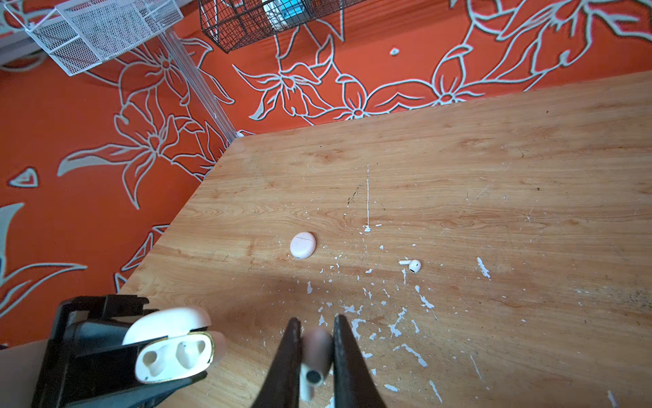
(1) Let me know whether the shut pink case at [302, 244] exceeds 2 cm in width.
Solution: yes
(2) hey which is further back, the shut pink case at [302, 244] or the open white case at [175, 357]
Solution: shut pink case
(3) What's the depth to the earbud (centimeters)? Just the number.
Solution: 7.5
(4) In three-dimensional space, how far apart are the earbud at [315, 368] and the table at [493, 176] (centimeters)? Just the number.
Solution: 45.8
